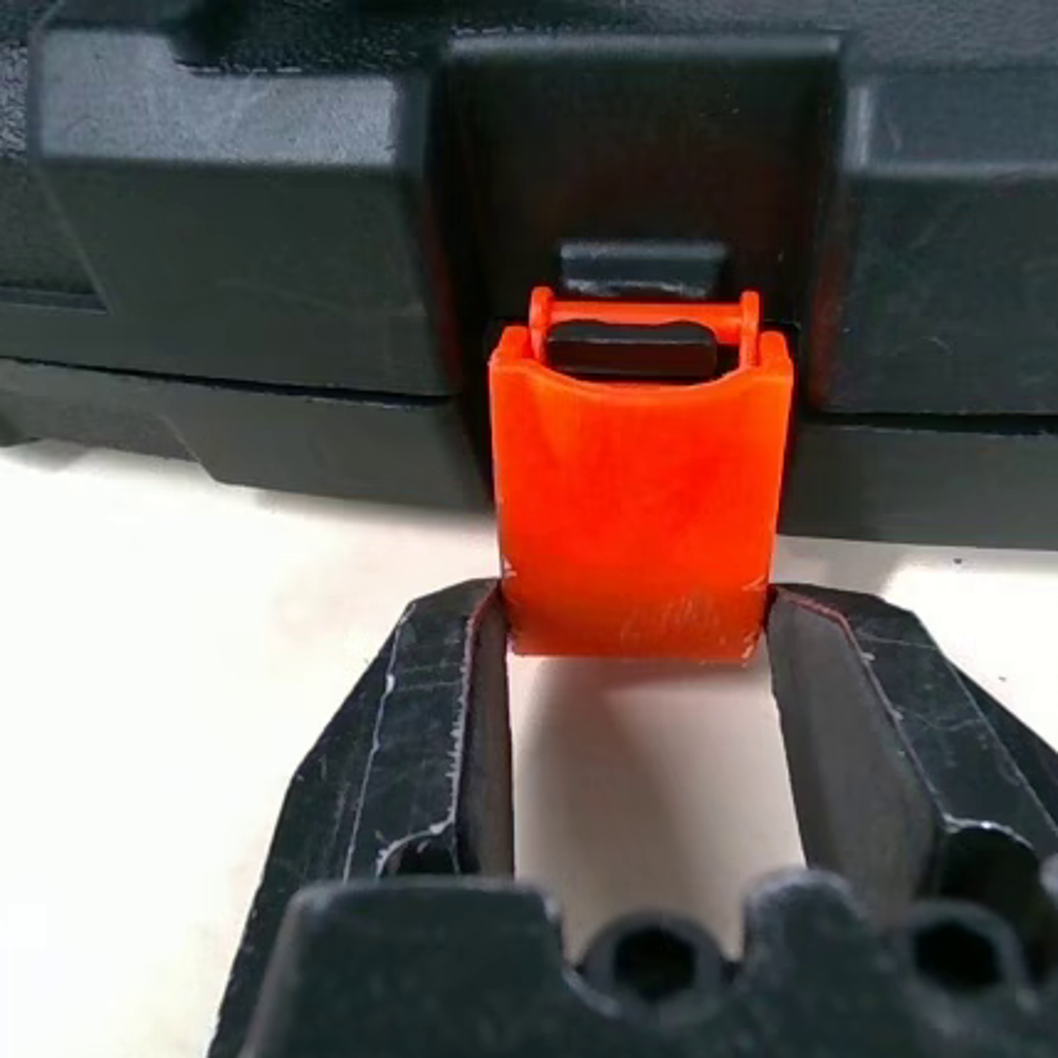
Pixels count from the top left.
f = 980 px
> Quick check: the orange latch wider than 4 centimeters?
No
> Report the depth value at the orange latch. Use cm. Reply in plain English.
Roughly 9.4 centimeters.
